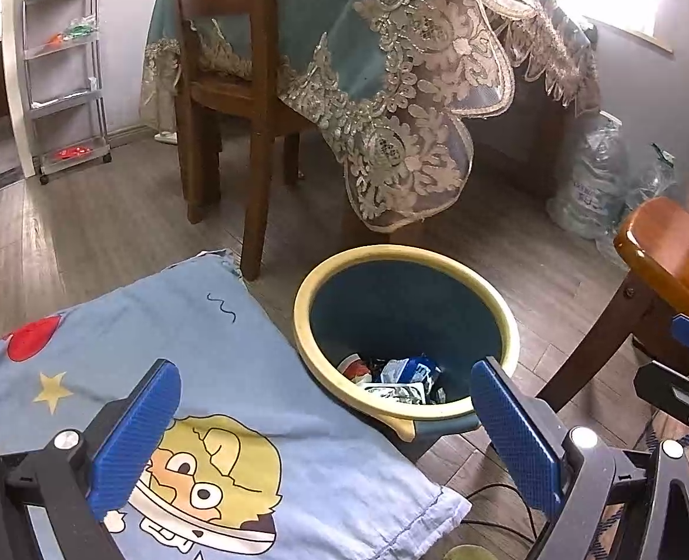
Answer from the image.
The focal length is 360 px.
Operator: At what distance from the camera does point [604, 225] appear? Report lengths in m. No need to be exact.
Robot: 1.11m or so.
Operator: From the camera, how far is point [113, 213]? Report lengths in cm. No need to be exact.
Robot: That's 95cm.
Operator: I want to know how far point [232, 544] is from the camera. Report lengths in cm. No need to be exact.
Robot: I'd say 22cm.
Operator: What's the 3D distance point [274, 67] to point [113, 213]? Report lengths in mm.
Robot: About 755mm.
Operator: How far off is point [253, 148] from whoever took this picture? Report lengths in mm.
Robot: Around 630mm.
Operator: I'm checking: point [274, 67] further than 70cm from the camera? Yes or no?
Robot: No
